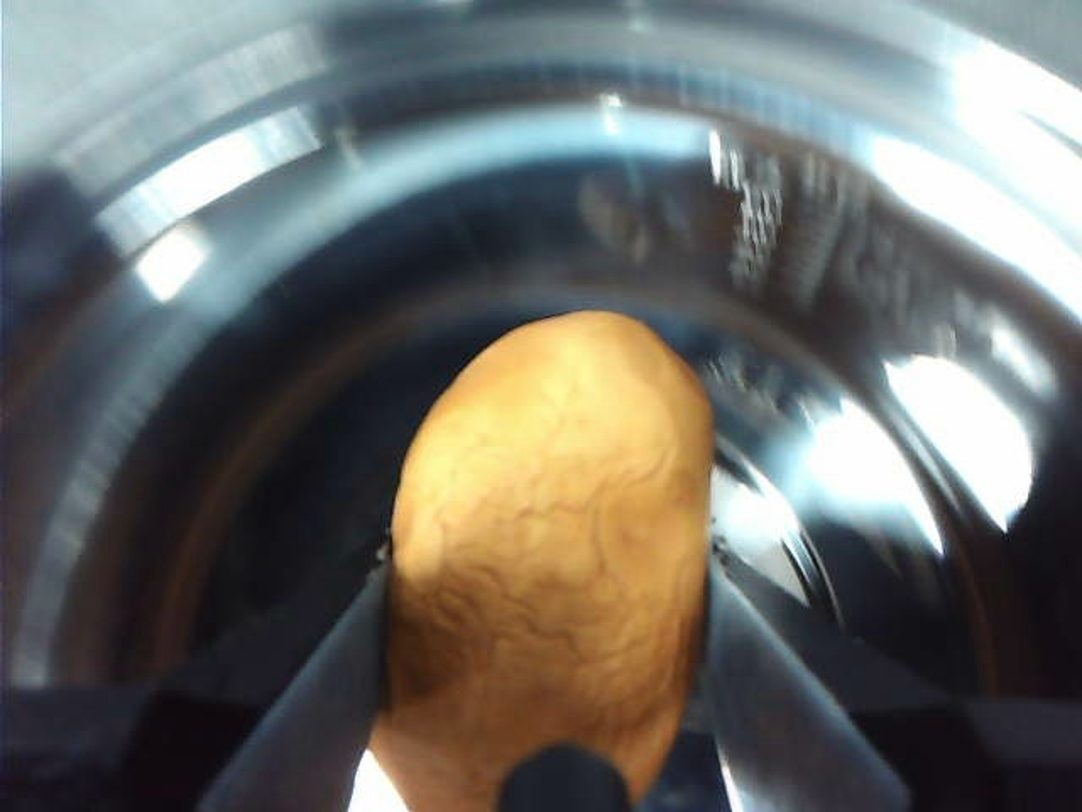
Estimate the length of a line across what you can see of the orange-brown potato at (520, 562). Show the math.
Physical span ≈ 4.5 cm
Edges: (390, 549), (707, 581)
Apparent span = √((707 − 390)² + (581 − 549)²) = 319 px
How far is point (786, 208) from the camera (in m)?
0.14
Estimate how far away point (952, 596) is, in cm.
15.2
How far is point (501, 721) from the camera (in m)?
0.10
